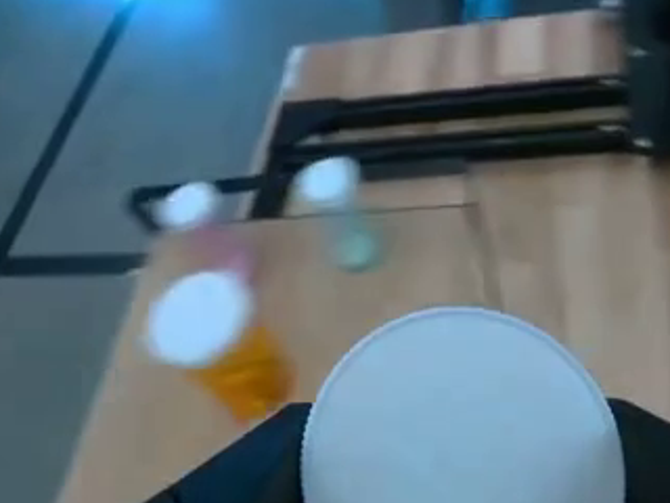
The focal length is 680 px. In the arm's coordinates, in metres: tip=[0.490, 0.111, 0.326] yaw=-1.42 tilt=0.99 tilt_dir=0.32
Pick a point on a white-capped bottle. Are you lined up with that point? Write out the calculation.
White-capped bottle: pixel (465, 466)
Where the gripper would land if lowered straight down: (452, 435)
Gap right in the image ≈ 0.003 m
Gap up in the image ≈ -0.012 m
Image right, in the arm's axes = (cos(yaw), sin(yaw)) = (cos(-1.42), sin(-1.42)) = (0.150, -0.989)
Image up, in the arm's axes = (-sin(yaw), cos(yaw)) = (0.989, 0.150)
Move = gap right × image right + gap up × image up = 0.003 × (0.150, -0.989) + (-0.012) × (0.989, 0.150) = (-0.011, -0.005) m
New position = tip + move = (0.490, 0.111) + (-0.011, -0.005) = (0.479, 0.106) m
Length of the move = √((-0.011)² + (-0.005)²) = 0.012 m
Lined up (within 0.02 m)? 0.012 < 0.02, so yes
